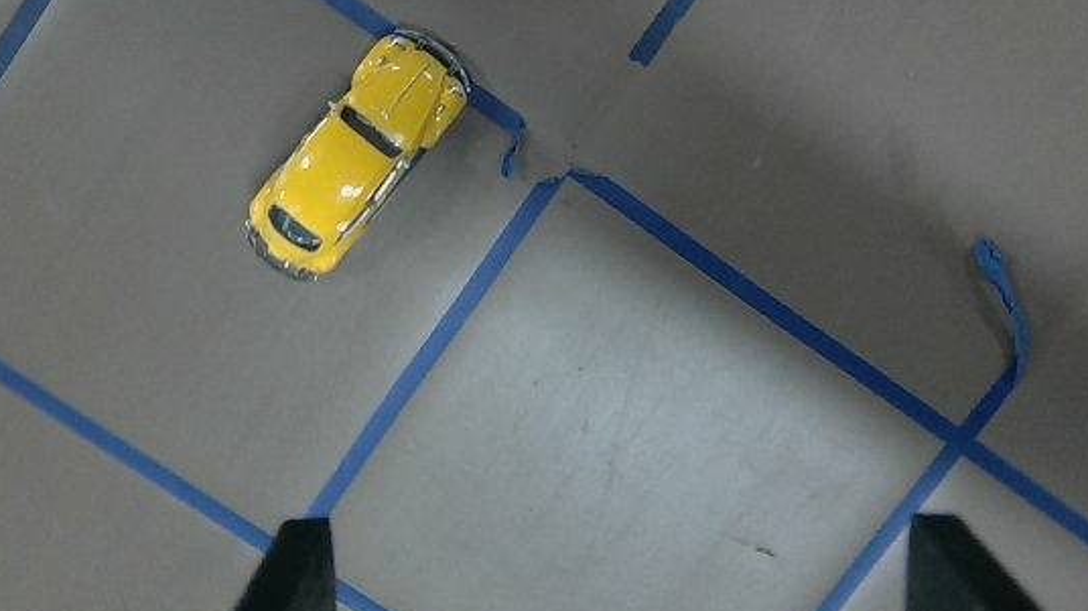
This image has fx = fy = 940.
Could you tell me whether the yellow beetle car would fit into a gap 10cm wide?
Yes.

